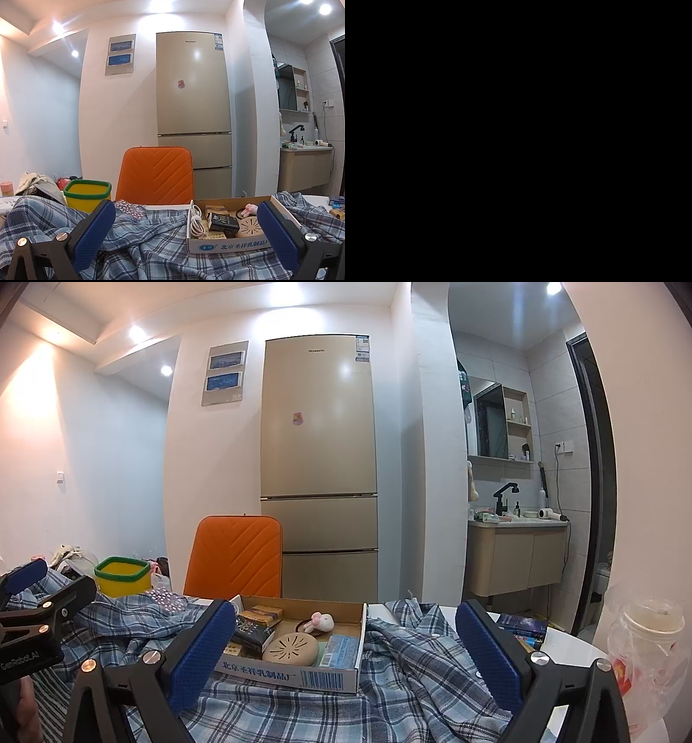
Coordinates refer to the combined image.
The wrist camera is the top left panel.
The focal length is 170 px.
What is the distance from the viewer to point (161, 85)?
1.115m

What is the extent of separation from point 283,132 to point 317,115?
3.273 feet

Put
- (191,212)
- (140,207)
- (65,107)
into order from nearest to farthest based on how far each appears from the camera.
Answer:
(191,212), (140,207), (65,107)

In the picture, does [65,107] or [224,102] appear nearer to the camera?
[224,102]

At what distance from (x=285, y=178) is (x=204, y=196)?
0.809 meters

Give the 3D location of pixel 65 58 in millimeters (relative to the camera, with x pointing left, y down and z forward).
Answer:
(1880, -1452, 2228)

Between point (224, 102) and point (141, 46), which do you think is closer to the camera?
point (224, 102)

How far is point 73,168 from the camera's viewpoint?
3.001 metres

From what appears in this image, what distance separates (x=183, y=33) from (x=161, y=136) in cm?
81.8

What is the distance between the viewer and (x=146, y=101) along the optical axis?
161.5cm

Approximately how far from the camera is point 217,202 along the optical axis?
0.427 m

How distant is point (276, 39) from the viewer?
5.235 ft

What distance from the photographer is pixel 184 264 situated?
0.780ft

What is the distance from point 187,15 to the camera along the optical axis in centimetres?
158.8

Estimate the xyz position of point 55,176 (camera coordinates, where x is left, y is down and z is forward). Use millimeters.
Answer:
(2205, 617, 2506)

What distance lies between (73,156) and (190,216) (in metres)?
3.459

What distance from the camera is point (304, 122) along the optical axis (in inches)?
63.39
